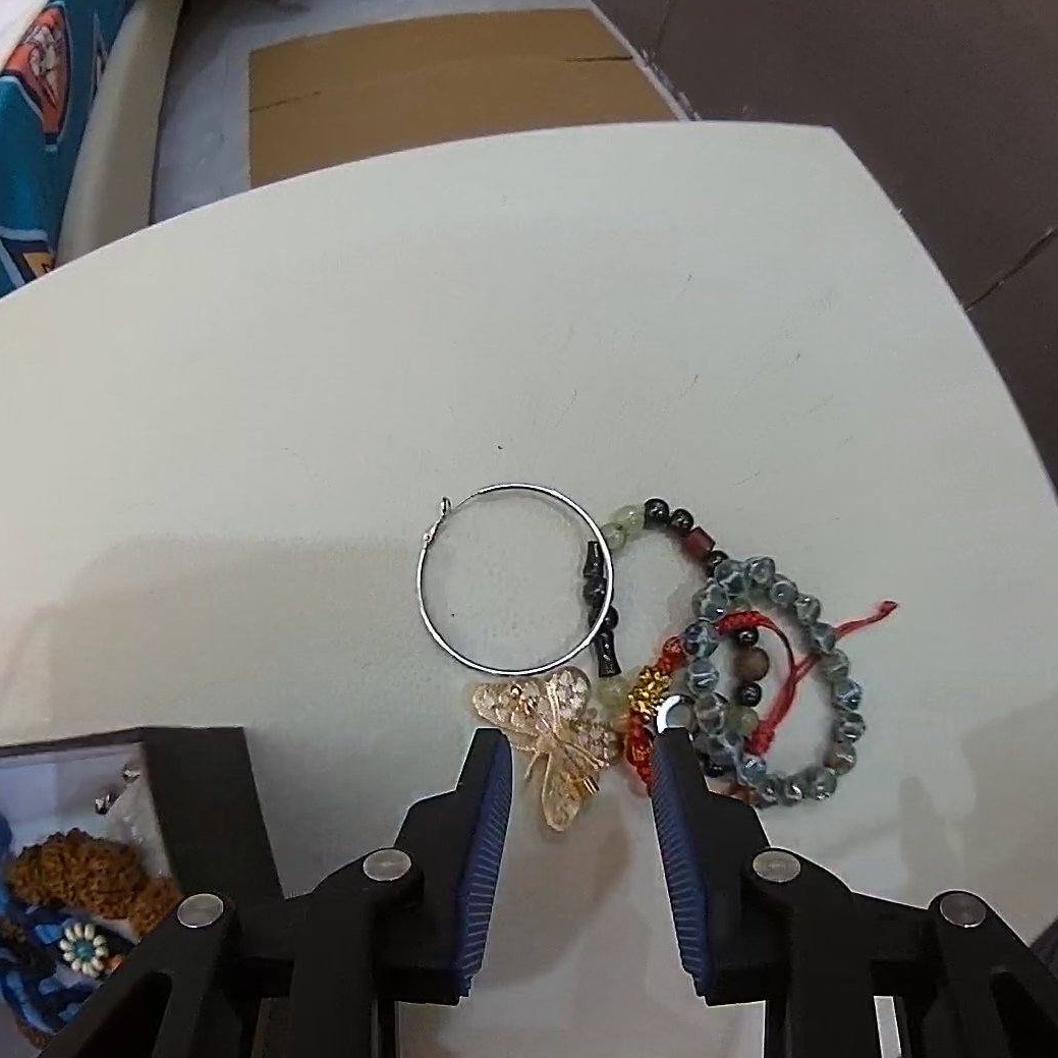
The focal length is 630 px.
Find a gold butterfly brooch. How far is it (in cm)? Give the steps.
Position in the image: (558, 738)
Opposite edges: (523, 681), (594, 796)
Size in pixels = √((594 − 523)² + (796 − 681)²) = 135 px
Physical size ≈ 3.5 cm
Depth = focal length × physical size ÷ size in pixels = 630 × 3.5 ÷ 135 = 16.3 cm
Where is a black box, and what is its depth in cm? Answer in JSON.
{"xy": [207, 794], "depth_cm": 10.5}
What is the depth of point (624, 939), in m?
0.148
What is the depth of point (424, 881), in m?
0.076
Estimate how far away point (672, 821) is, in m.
0.091
